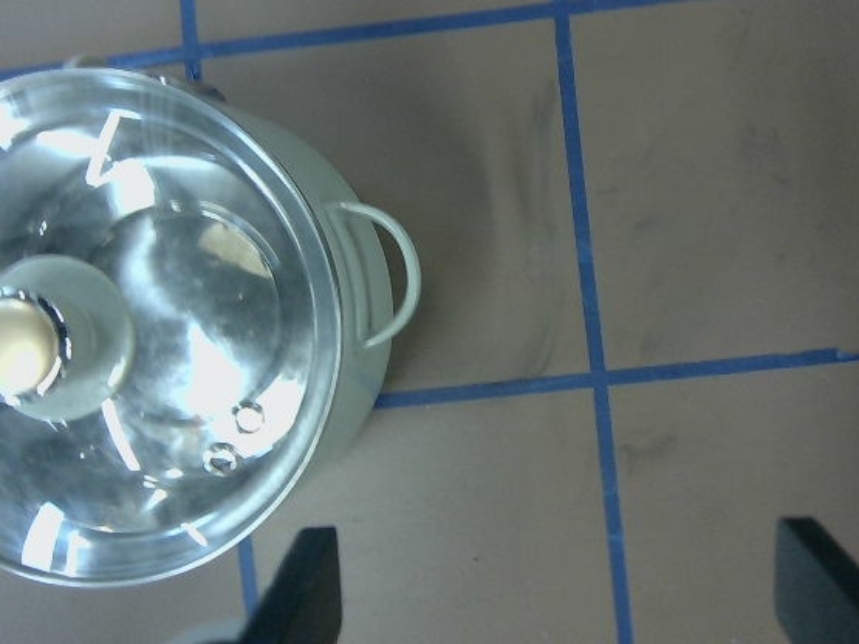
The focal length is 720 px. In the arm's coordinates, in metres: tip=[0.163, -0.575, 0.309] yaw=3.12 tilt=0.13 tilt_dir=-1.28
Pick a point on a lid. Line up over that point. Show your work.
Lid: pixel (171, 304)
Spot straight below the gripper: (539, 376)
Offset right in the picture: about -0.206 m
Offset up in the picture: about 0.052 m
Picture right, in the arm's axes = (cos(yaw), sin(yaw)) = (cos(3.12), sin(3.12)) = (-1.000, 0.022)
Picture up, in the arm's axes = (-sin(yaw), cos(yaw)) = (-0.022, -1.000)
Move = offset right * picture right + offset up * picture up = -0.206 * (-1.000, 0.022) + 0.052 * (-0.022, -1.000) = (0.205, -0.057) m
New position = tip + move = (0.163, -0.575) + (0.205, -0.057) = (0.368, -0.632) m
Length of the move = sqrt(0.205^2 + (-0.057)^2) = 0.213 m
Lined up already (within 0.02 m)? 0.213 >= 0.02, so no
